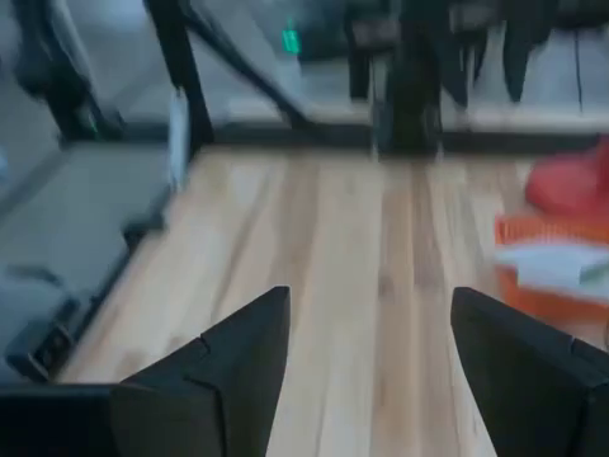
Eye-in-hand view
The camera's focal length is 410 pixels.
the surface at (476, 417) camera range: 36.5 cm
relative depth the surface at (91, 240) wrt the surface at (492, 425): 50.4 cm
sensor-to-surface at (223, 278) distance: 51.4 cm
